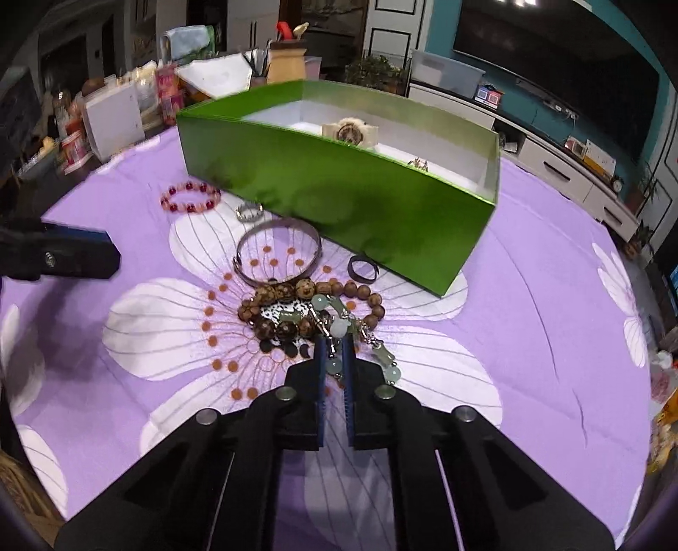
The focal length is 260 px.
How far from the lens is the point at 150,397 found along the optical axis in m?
0.102

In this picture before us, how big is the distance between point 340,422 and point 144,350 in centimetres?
11.7

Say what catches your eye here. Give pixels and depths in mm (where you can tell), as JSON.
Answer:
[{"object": "green box", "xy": [339, 191], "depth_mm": 149}, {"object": "pale green bead bracelet", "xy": [339, 329]}, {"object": "purple flowered cloth", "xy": [530, 297], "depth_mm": 168}, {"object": "brown wooden bead bracelet", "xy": [297, 293]}]

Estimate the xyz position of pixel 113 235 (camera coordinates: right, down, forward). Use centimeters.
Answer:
(-20.3, -3.7, 17.3)

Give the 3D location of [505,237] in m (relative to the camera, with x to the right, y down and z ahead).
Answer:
(0.166, -0.037, 0.213)

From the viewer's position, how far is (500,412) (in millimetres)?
112

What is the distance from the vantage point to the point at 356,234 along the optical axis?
0.544 feet

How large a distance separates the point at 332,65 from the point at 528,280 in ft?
12.781

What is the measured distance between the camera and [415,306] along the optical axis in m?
0.155

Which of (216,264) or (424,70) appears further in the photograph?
(424,70)

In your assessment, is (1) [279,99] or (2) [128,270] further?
(1) [279,99]

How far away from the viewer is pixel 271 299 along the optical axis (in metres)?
0.144

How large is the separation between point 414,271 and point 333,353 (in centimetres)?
7.3

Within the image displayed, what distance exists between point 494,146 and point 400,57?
1.977 meters

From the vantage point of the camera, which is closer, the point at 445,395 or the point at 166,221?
the point at 445,395

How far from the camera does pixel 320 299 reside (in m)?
0.148

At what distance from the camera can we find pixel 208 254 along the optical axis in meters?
0.167

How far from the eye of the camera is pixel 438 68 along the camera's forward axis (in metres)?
1.181
